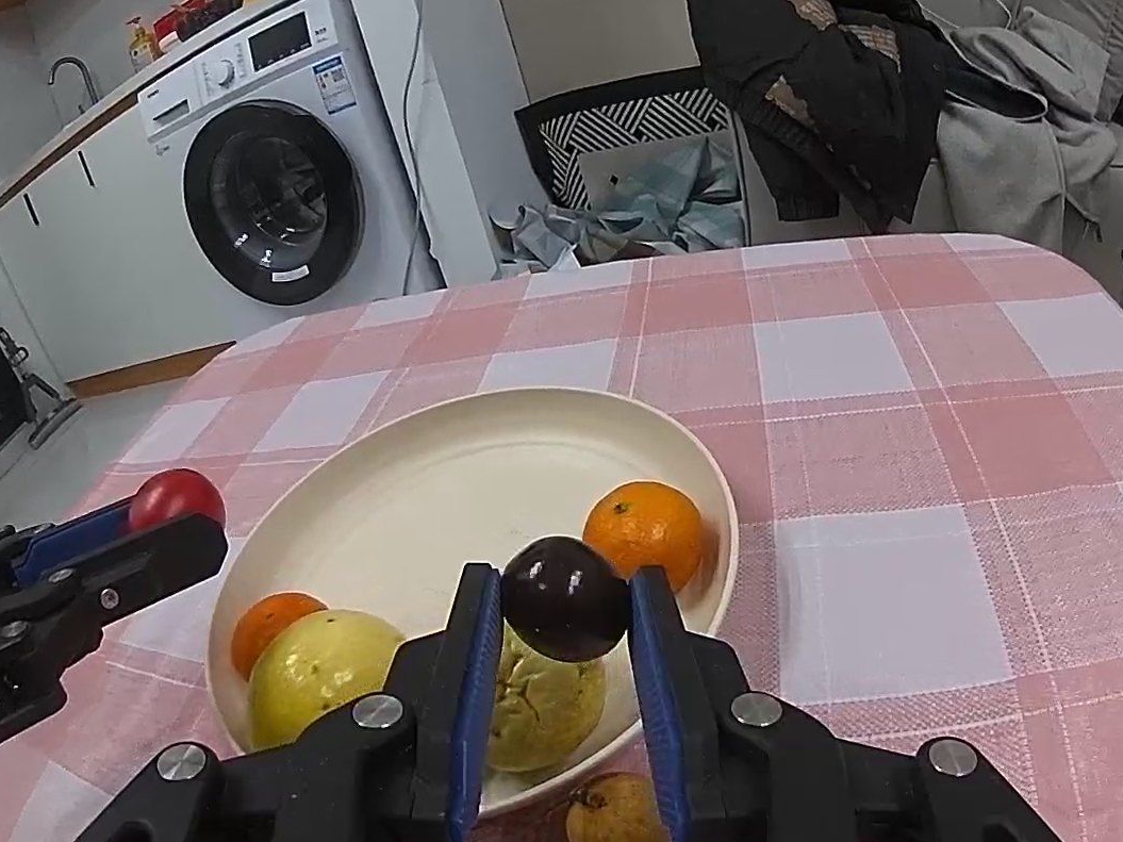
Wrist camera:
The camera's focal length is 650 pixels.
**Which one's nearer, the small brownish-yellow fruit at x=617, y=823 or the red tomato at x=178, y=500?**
The small brownish-yellow fruit

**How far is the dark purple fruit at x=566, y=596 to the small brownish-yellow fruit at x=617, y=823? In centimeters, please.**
6.5 centimeters

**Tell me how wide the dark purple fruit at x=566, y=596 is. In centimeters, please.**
2.5 centimeters

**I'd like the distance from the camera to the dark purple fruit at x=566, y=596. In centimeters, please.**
11.5 centimeters

